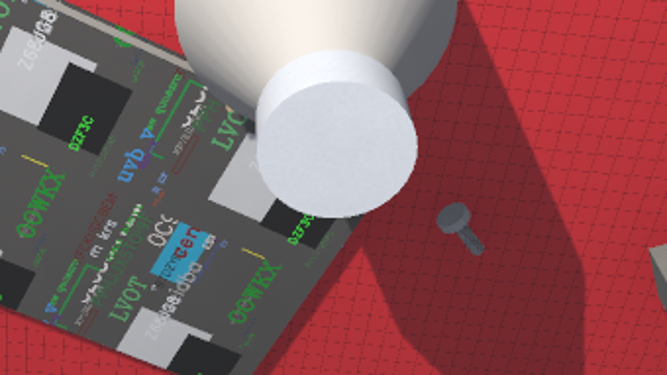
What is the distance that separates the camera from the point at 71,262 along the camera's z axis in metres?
0.461

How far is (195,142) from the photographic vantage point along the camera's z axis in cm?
43.3

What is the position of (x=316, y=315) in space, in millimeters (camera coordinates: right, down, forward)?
(-8, 59, 503)

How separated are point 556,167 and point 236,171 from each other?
0.137 metres

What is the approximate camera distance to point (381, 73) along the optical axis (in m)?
0.201

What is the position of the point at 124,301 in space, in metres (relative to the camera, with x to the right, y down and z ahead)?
(-0.094, 0.051, 0.475)

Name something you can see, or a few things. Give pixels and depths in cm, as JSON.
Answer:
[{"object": "book", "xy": [63, 173], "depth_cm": 43.6}, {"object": "bolt", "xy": [458, 224], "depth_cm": 46.2}]

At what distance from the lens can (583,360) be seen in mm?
529

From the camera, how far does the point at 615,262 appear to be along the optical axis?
49.7 centimetres

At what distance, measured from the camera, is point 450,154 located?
45.9cm

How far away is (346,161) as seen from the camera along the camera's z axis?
202mm

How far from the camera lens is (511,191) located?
1.549 ft
